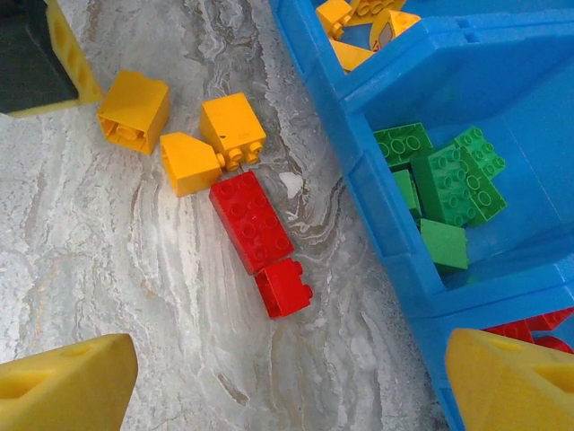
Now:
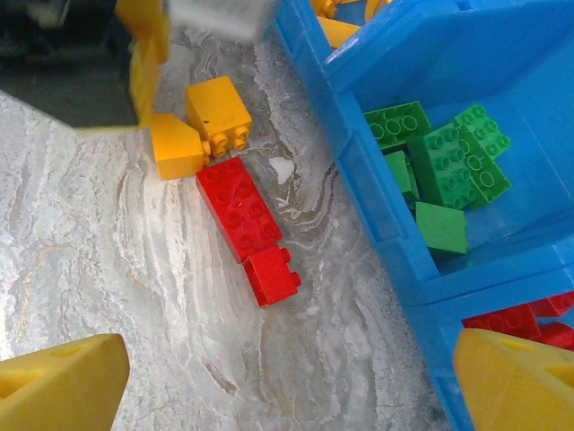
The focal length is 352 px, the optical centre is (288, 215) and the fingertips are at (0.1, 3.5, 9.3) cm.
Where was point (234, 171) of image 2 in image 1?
[248, 185]
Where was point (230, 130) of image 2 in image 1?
[245, 145]
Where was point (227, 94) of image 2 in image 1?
[242, 110]
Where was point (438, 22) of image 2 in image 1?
[447, 53]
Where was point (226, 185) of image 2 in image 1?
[240, 198]
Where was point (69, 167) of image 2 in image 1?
[85, 176]
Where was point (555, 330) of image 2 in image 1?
[549, 343]
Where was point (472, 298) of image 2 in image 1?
[475, 313]
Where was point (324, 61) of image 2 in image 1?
[337, 83]
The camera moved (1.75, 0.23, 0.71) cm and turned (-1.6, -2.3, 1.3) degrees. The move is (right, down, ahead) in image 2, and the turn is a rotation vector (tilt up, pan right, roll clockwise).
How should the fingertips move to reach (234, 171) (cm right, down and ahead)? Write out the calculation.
Match in image 1: (248, 185)
Lens distortion: small
With the camera's turn undone = (248, 185) rotated by (1.6, 2.3, -1.3) degrees = (261, 176)
Parallax in x = 261 - 234 = 27 px
Pixels from centre = 261 - 288 = -27 px
Depth = (focal length * move right - pixels from centre * move ahead) / parallax = (352 * 1.75 - (-27) * 0.71) / 27 = (616 - (-19.17)) / 27 = 635.17 / 27 = 23.5 cm
Right of the camera = (x - centre x) * depth / focal length = (234 - 288) * 23.5 / 352 = -3.6 cm
Down from the camera = (y - centre y) * depth / focal length = (171 - 215) * 23.5 / 352 = -2.9 cm
From the fingertips = (right, down, depth) - fingertips = (-3.6, -2.9, 23.5) - (0.1, 3.5, 9.3) = (-3.7, -6.4, 14.2) cm
Would the fingertips close on that exact spot? no
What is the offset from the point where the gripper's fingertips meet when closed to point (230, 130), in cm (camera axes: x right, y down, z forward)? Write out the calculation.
Match in image 1: (245, 145)
Lens distortion: small
With the camera's turn undone = (245, 145) rotated by (1.6, 2.3, -1.3) degrees = (257, 136)
Parallax in x = 257 - 230 = 27 px
Pixels from centre = 257 - 288 = -31 px
Depth = (focal length * move right - pixels from centre * move ahead) / parallax = (352 * 1.75 - (-31) * 0.71) / 27 = (616 - (-22.01)) / 27 = 638.01 / 27 = 23.6 cm
Right of the camera = (x - centre x) * depth / focal length = (230 - 288) * 23.6 / 352 = -3.9 cm
Down from the camera = (y - centre y) * depth / focal length = (130 - 215) * 23.6 / 352 = -5.7 cm
From the fingertips = (right, down, depth) - fingertips = (-3.9, -5.7, 23.6) - (0.1, 3.5, 9.3) = (-4.0, -9.2, 14.3) cm
Would the fingertips close on that exact spot? no
